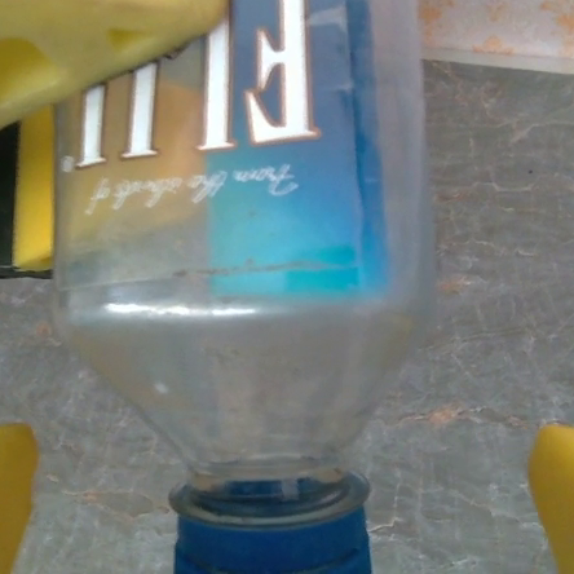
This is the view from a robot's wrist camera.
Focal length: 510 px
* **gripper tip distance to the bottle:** 4.8 centimetres
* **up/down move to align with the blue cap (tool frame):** 0.2 centimetres down
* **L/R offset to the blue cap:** 0.5 centimetres left
